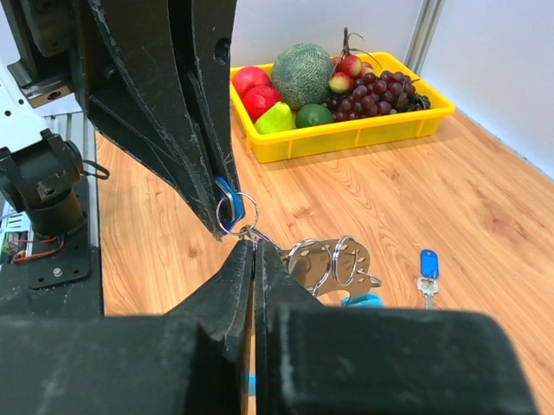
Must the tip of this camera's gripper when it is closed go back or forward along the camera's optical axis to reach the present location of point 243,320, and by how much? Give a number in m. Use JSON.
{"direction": "back", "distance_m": 0.070}

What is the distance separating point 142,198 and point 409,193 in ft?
1.36

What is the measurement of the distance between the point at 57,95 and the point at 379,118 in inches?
21.51

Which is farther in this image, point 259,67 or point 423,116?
point 259,67

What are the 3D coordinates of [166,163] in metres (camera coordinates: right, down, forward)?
(-0.050, -0.020, 0.165)

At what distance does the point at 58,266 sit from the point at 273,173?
33.7 centimetres

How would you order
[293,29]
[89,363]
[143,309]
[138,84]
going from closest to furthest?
[89,363]
[138,84]
[143,309]
[293,29]

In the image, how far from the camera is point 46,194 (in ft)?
1.32

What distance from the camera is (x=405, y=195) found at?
1.935 ft

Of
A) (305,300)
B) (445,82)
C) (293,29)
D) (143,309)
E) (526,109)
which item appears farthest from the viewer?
(445,82)

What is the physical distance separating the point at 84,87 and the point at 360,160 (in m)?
0.55

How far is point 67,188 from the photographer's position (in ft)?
1.39

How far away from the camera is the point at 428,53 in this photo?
2.834ft

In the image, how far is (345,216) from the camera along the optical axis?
1.803ft

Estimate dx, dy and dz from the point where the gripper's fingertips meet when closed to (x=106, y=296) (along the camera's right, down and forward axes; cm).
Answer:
(-18.9, 8.9, 28.5)

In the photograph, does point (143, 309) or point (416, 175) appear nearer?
point (143, 309)

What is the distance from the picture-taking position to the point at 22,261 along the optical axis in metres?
0.45

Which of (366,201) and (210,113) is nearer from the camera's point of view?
(210,113)

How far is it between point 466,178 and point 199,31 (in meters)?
0.61

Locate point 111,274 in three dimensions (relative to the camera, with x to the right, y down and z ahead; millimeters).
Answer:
(-210, 85, 456)

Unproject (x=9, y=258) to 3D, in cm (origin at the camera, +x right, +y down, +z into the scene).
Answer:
(-34.7, 6.6, 45.6)

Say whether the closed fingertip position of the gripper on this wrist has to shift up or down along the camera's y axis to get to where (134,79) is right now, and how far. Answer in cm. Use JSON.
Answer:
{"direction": "up", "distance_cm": 5.6}

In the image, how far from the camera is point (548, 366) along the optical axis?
0.41 m

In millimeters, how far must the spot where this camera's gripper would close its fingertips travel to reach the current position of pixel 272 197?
421

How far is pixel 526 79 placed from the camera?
667mm

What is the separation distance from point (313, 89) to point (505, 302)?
1.428ft

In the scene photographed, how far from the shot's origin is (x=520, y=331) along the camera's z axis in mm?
438
